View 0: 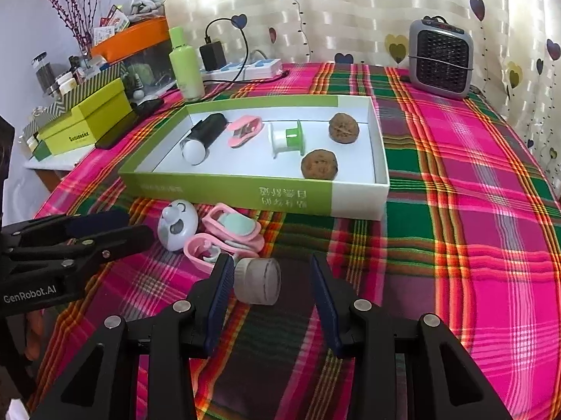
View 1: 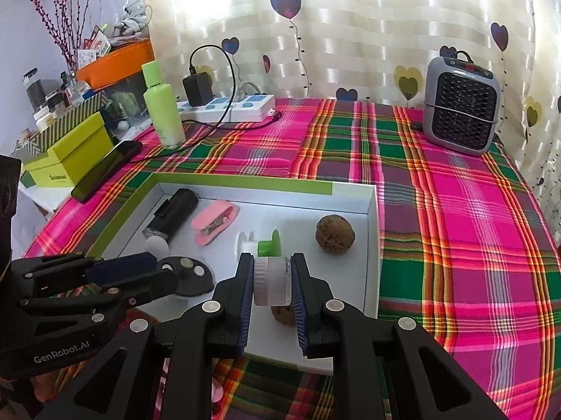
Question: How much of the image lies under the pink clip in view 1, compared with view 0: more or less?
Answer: less

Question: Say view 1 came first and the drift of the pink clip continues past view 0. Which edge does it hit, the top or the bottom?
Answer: the top

